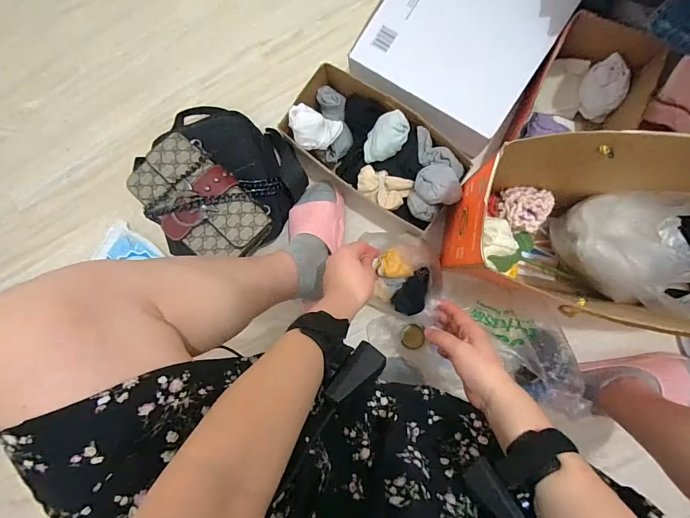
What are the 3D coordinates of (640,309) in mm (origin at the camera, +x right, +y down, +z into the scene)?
(408, 69, 509)

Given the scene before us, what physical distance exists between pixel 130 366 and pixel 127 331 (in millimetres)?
27

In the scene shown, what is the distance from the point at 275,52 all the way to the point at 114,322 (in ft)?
1.99

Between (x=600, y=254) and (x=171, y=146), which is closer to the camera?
(x=600, y=254)

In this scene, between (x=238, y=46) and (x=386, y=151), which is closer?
(x=386, y=151)

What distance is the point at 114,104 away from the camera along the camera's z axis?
0.72m

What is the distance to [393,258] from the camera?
57.7cm

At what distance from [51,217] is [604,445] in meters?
1.10

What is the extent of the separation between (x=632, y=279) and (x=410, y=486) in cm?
34.5

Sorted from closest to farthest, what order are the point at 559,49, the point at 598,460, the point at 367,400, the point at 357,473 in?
the point at 357,473 → the point at 367,400 → the point at 559,49 → the point at 598,460

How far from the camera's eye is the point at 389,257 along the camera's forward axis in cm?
57.8

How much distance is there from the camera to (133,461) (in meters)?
0.26

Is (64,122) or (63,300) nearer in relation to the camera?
(63,300)

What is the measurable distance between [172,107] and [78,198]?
0.27 meters

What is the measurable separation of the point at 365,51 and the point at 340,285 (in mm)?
405

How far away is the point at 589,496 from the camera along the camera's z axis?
285 millimetres

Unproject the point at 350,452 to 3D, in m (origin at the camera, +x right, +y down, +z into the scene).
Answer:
(0.006, 0.205, 0.391)

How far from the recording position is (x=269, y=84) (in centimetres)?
68.2

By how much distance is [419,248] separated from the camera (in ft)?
1.93

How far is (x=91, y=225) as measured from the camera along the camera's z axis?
71.6 centimetres

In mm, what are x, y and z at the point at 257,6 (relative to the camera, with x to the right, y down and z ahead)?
(-169, -491, 716)

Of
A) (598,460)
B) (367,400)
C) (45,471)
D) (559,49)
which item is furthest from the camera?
(598,460)

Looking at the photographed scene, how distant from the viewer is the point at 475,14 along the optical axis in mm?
585
